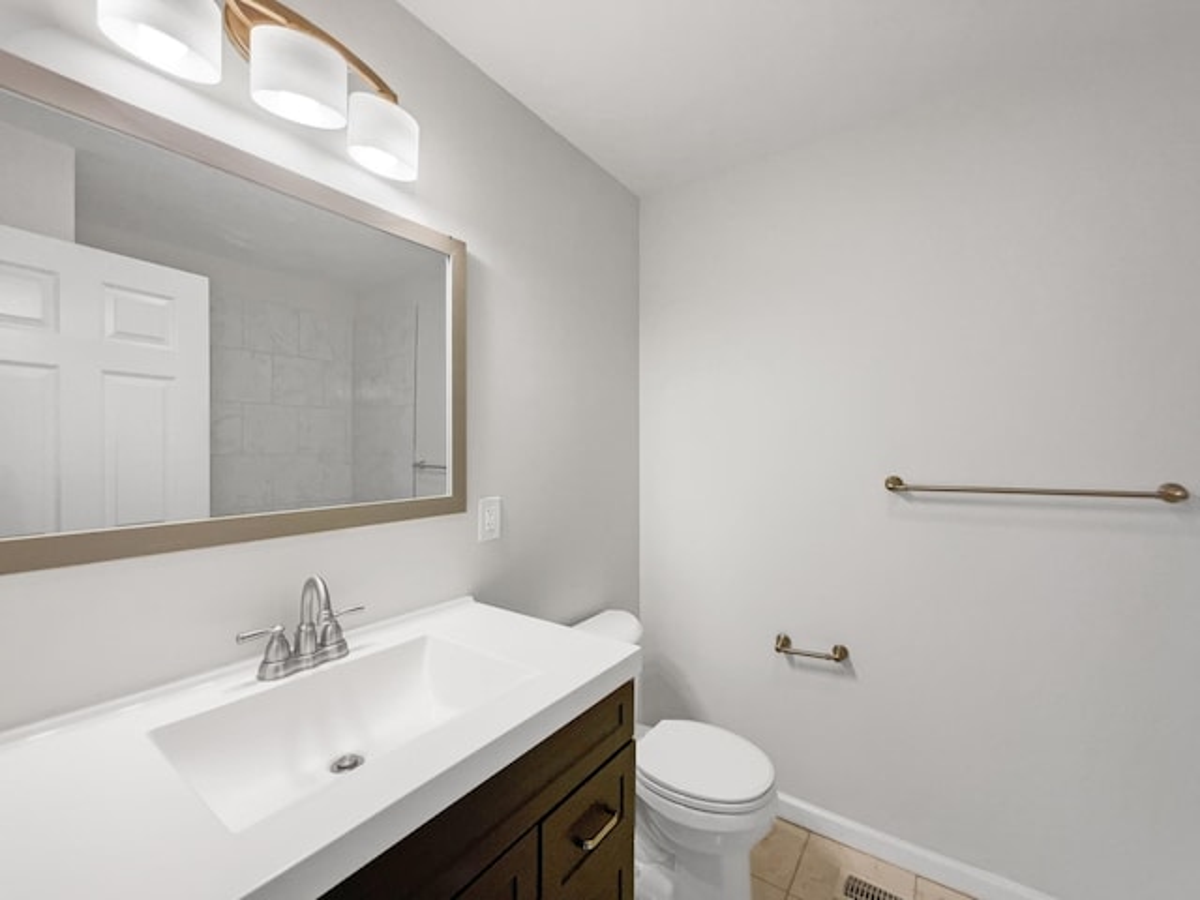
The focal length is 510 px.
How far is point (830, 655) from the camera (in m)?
1.728
